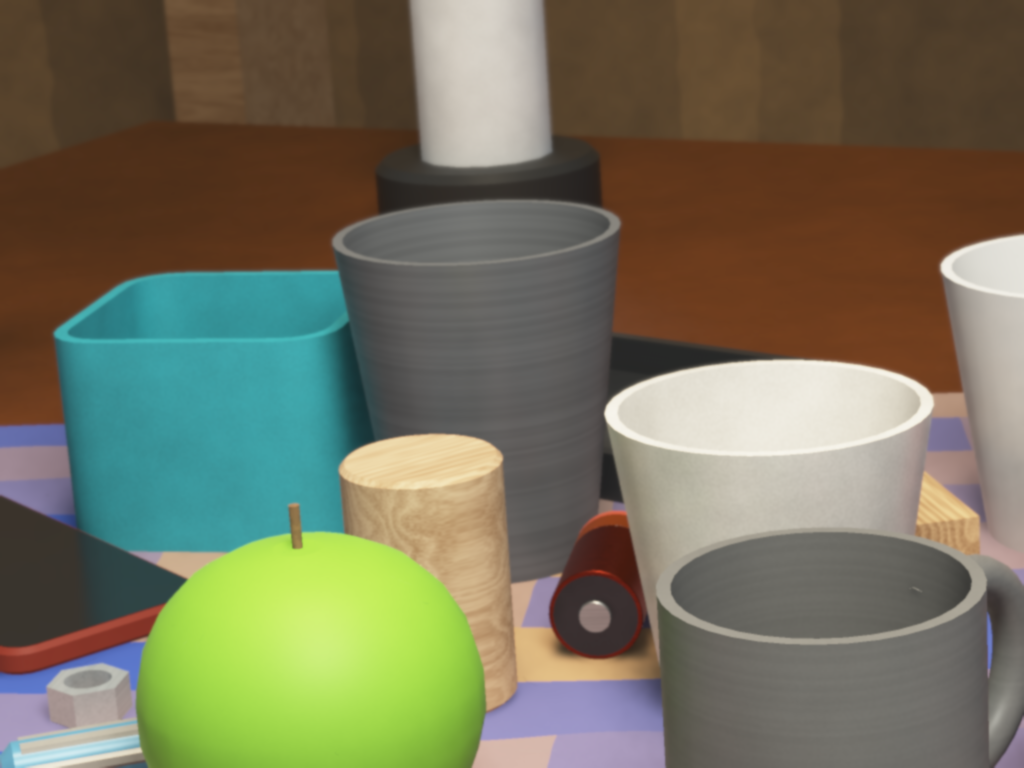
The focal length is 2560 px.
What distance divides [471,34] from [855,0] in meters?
2.219

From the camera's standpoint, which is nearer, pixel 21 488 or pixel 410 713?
pixel 410 713

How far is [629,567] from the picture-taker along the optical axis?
0.702 meters

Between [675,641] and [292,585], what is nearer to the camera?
[675,641]

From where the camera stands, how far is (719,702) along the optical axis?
1.677 ft

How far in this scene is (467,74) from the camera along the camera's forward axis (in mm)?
1190

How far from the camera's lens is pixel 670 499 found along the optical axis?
619 mm

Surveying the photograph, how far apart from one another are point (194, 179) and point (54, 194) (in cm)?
7.6

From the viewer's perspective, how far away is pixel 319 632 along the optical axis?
1.825 feet

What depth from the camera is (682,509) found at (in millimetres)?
618

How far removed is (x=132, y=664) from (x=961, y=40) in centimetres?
275.5

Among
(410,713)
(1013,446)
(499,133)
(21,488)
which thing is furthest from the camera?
(499,133)

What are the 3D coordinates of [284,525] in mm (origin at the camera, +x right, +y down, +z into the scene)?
(-71, 44, 797)

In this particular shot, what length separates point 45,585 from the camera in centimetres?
76.2

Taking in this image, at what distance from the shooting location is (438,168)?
47.36 inches

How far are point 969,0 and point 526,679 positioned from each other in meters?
2.754

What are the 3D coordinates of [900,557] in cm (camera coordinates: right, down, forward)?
(8.4, 3.8, 55.4)

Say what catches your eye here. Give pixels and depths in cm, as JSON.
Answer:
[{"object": "nut", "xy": [89, 695], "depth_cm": 67.4}, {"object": "battery", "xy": [600, 591], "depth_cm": 69.4}]
